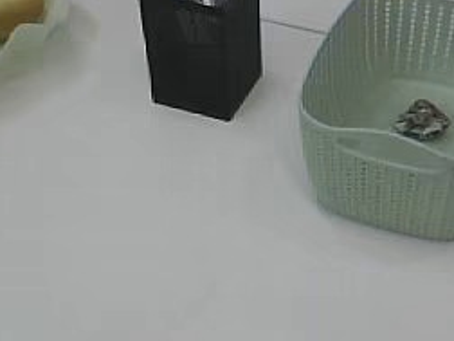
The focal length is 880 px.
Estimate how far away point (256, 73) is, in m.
0.75
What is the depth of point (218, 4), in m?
0.71
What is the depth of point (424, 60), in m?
0.74
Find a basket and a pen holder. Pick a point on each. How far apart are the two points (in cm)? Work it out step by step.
Basket: pixel (404, 46), depth ≈ 73.7 cm
Pen holder: pixel (204, 49), depth ≈ 68.1 cm
Difference in the image plane ≈ 16.3 cm
Depth difference = 73.7 - 68.1 = 5.6 cm
Total distance = √(difference in the image plane² + depth difference²) = √(16.3² + 5.6²) = 17.2 cm
